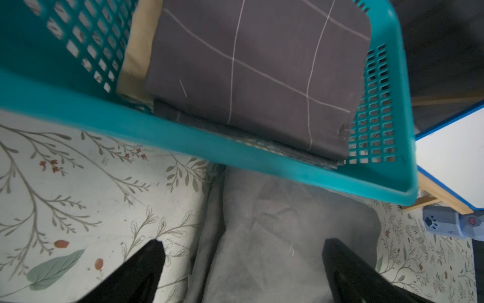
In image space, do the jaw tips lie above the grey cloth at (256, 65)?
no

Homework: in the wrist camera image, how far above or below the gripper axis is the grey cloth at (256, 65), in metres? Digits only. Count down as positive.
-0.083

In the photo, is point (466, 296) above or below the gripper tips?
below

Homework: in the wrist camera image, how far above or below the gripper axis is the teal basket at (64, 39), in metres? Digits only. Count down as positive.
-0.098

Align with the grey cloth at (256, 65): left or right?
right

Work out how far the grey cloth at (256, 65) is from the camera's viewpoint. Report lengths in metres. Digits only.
0.164

